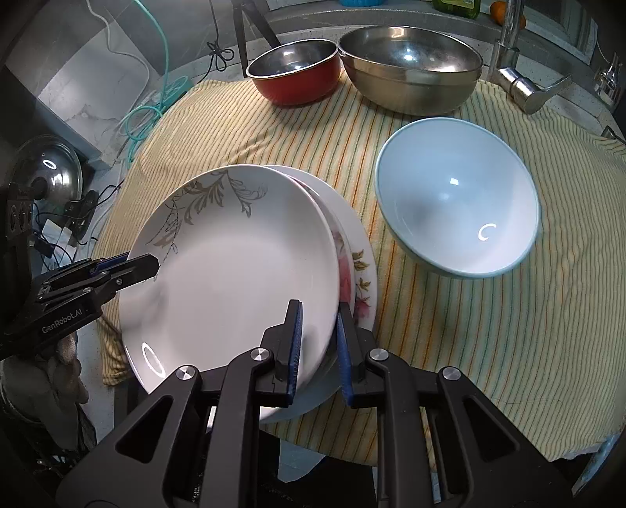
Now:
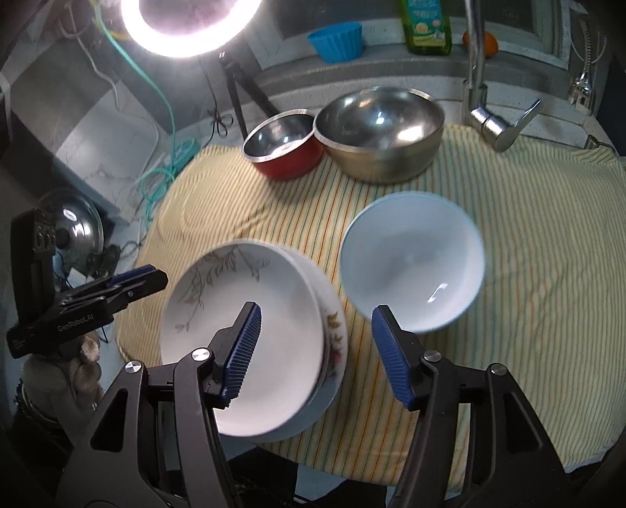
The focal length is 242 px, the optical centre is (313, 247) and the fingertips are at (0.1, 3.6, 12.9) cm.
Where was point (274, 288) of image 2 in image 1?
[269, 227]
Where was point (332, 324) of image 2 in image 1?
[357, 264]
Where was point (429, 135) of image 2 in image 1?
[467, 71]
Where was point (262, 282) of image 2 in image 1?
[254, 218]
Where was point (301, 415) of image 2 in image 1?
[315, 390]
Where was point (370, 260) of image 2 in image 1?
[408, 187]
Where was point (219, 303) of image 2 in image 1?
[198, 247]
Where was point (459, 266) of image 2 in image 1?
[509, 208]
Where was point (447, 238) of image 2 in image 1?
[496, 176]
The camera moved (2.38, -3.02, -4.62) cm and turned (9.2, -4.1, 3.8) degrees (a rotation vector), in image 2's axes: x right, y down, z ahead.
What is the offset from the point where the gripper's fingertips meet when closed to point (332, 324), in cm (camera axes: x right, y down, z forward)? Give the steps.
Match in image 1: (357, 264)
Lens distortion: small
With the camera's turn undone = (357, 264) rotated by (-9.2, 4.1, -3.8) degrees = (379, 301)
Parallax in x = 379 − 332 = 47 px
Pixels from centre = 379 − 313 = 66 px
Depth = (focal length × move right − pixels from centre × move ahead) ÷ parallax = (242 × 2.38 − 66 × (-4.62)) ÷ 47 = (575.96 − (-304.92)) ÷ 47 = 880.88 ÷ 47 = 18.7 cm
Right of the camera ≈ 1.5 cm
Down from the camera ≈ 6.2 cm
Offset = (right, down, depth) − fingertips = (1.5, 6.2, 18.7) − (0.1, 3.6, 12.9) = (1.4, 2.6, 5.8) cm
Would the fingertips close on that exact spot? no
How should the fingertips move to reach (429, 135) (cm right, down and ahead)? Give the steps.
Match in image 1: (467, 71)
Lens distortion: too large to triangulate
Estimated depth ≈ 18.1 cm
Right of the camera ≈ 10.3 cm
Down from the camera ≈ -9.9 cm
Offset = (right, down, depth) − fingertips = (10.3, -9.9, 18.1) − (0.1, 3.6, 12.9) = (10.2, -13.5, 5.2) cm
Would the fingertips close on that exact spot? no
